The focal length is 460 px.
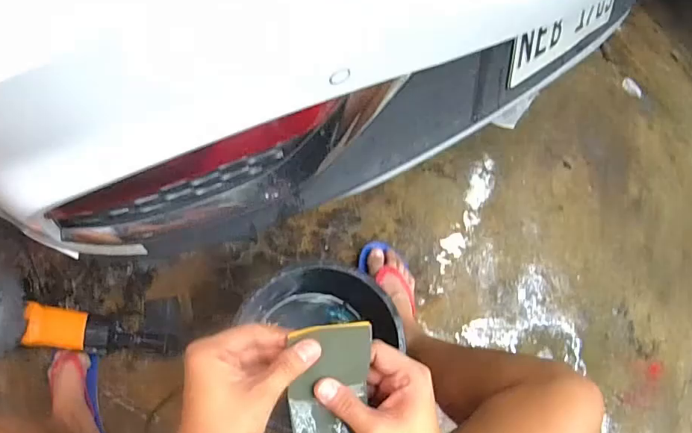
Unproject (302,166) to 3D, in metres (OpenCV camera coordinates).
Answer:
(-0.043, -0.052, 0.472)

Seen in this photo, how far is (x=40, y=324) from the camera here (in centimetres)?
69.7

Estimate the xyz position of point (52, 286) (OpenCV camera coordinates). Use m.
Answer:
(-0.622, 0.131, 0.833)

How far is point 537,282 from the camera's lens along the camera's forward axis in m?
0.980

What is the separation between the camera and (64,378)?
2.282 ft

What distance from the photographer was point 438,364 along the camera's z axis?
0.685 metres

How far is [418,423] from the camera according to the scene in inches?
13.61

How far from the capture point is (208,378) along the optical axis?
1.032 ft

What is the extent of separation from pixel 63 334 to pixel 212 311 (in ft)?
0.974

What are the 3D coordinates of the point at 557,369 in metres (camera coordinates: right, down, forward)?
(0.265, 0.164, 0.493)

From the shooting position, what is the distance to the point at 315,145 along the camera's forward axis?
0.454 m

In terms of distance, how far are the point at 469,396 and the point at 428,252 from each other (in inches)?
16.61

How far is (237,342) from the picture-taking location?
0.338 metres

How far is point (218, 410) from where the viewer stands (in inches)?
12.02
